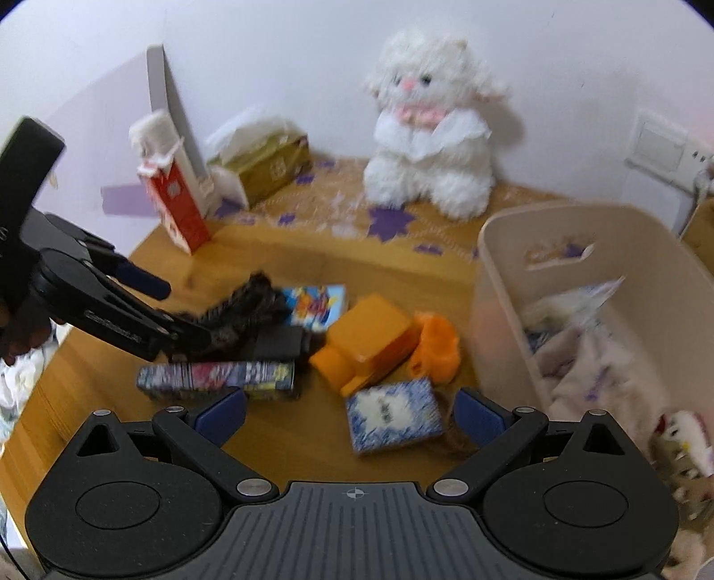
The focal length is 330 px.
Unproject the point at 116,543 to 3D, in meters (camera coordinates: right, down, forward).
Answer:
(-0.038, 0.037, 0.033)

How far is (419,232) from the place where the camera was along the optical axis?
375 mm

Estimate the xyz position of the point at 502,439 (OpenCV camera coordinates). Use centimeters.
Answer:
(3.7, 3.1, 7.3)

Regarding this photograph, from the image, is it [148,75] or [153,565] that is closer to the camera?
[153,565]

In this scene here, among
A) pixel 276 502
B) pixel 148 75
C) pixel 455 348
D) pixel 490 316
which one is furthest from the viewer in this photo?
pixel 148 75

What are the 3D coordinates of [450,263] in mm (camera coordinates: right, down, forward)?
(101, -51, 340)

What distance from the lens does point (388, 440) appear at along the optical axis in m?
0.216

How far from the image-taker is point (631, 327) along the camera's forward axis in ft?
0.800

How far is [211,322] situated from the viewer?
0.889 ft

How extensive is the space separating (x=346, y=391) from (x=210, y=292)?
0.212 metres

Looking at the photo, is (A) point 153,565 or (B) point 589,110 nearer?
(A) point 153,565

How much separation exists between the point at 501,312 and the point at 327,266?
0.731ft

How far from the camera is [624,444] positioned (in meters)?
0.061

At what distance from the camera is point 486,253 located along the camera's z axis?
0.181 m

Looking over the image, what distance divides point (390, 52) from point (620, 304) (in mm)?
355

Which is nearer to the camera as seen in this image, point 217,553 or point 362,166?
point 217,553

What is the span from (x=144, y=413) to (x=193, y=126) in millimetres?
565

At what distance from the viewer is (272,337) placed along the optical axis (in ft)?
0.871

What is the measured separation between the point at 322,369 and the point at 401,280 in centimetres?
13.7

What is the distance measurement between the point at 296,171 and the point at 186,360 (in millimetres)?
335

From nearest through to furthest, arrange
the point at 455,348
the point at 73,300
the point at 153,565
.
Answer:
the point at 153,565
the point at 73,300
the point at 455,348

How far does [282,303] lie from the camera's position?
280 millimetres

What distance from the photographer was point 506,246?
0.219m
